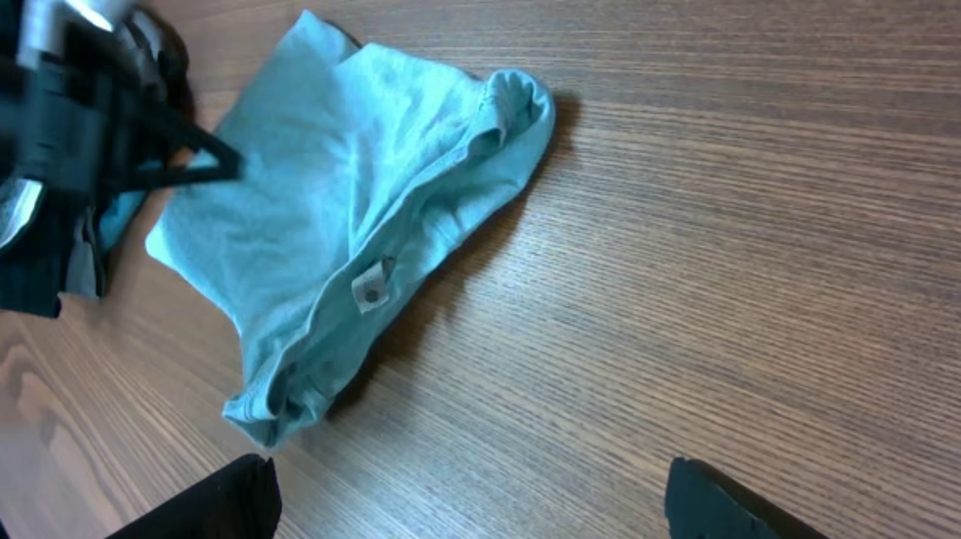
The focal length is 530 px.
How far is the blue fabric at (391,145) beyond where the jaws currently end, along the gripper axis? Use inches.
About 9.1 in along the axis.

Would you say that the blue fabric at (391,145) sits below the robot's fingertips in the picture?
No.

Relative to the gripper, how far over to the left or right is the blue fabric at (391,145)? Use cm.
Around 4.7 cm left.

